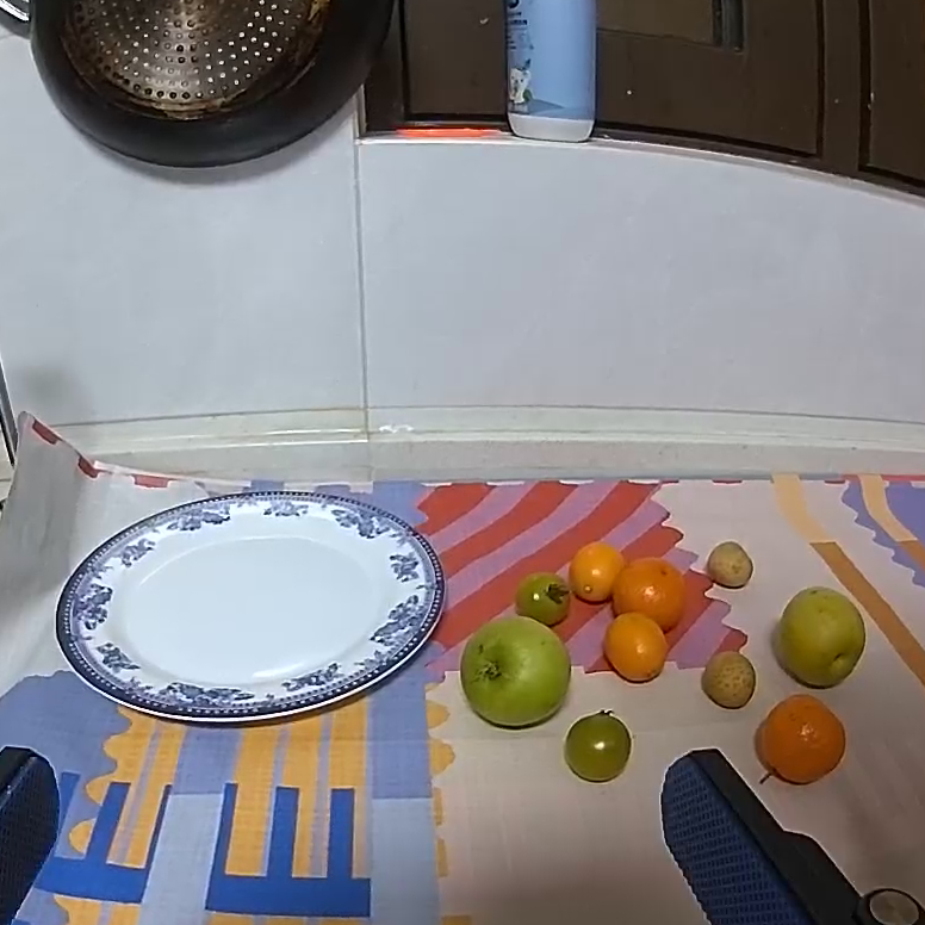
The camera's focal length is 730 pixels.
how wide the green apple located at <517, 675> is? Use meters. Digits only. 0.049
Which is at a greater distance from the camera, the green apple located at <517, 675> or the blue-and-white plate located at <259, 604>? blue-and-white plate
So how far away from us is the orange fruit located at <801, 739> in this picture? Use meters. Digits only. 0.269
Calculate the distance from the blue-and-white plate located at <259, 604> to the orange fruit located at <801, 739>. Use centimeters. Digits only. 29.6
